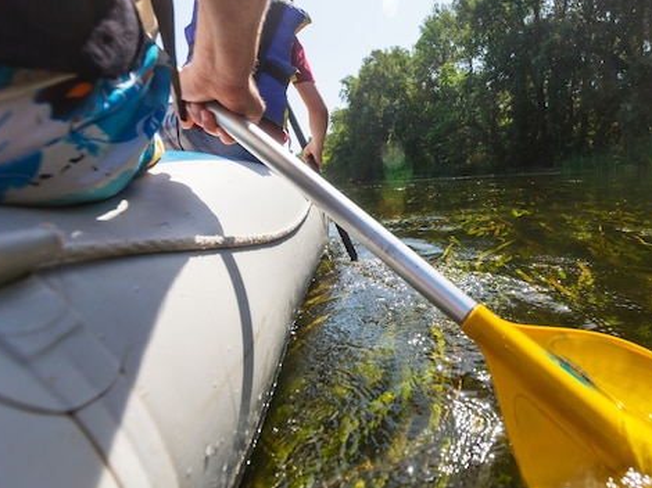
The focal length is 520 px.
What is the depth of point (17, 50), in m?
0.783
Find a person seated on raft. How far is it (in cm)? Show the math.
Position in the image: (268, 81)
Opposite edges: (225, 155), (305, 13)
Span in pixels = √((305 - 225)² + (155 - 13)²) = 163 px
Actual span ≈ 62.4 cm
Depth = focal length · actual span / span in pixels = 520 · 62.4 / 163 = 199.1 cm
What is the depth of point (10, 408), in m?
0.658
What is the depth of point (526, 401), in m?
1.075
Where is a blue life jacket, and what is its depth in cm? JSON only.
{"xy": [269, 53], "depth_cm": 193.7}
